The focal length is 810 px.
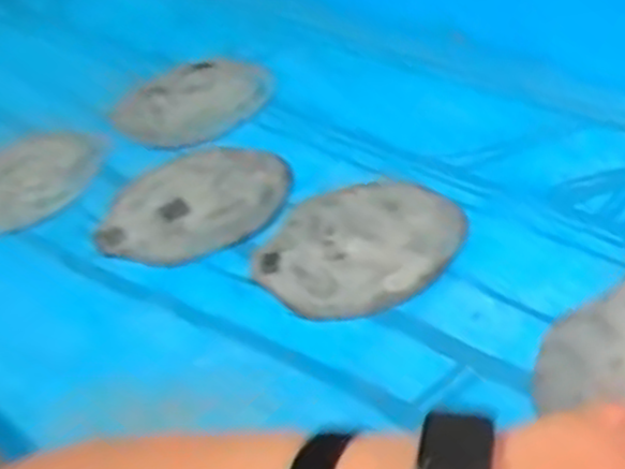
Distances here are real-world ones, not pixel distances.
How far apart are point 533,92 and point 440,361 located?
0.354m

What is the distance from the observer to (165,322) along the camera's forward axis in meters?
0.604

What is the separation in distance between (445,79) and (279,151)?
175 mm

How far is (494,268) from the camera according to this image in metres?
0.556

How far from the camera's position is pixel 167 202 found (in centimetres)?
72.5

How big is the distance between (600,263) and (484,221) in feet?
0.320

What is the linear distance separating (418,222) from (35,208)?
35.7 centimetres

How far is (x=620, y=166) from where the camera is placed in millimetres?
609

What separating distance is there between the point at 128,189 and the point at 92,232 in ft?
0.173

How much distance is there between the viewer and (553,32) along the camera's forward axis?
81.2cm

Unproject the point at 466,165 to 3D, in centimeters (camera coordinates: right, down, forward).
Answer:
(12.9, -5.7, 66.7)

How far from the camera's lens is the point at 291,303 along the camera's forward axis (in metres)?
0.587

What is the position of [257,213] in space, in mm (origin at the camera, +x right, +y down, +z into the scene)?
(-39, -17, 696)

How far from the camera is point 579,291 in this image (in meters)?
0.525

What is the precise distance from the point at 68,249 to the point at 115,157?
0.126 meters

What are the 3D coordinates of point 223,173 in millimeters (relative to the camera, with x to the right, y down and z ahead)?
(-69, -51, 732)

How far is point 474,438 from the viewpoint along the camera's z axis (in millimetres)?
331

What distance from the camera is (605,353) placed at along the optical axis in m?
0.462
